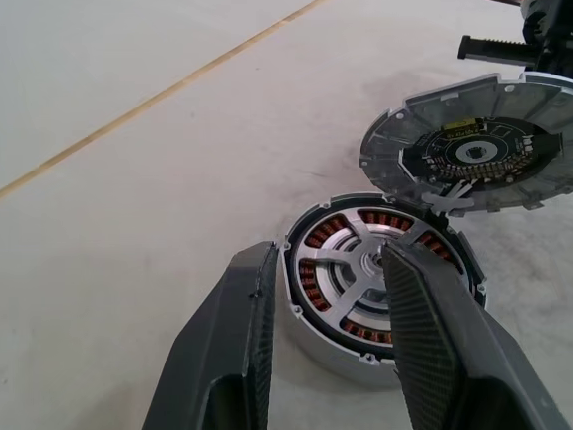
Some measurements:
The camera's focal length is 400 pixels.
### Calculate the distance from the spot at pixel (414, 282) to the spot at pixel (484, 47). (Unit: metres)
0.246 metres.

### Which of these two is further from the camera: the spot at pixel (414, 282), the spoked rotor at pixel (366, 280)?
The spoked rotor at pixel (366, 280).

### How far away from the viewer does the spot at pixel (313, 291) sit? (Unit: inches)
6.4 inches.

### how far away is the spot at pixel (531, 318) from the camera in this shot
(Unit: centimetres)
19.2 centimetres.

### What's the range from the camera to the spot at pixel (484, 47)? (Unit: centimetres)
25.7 centimetres.

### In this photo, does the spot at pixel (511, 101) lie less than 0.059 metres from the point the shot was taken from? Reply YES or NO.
NO.

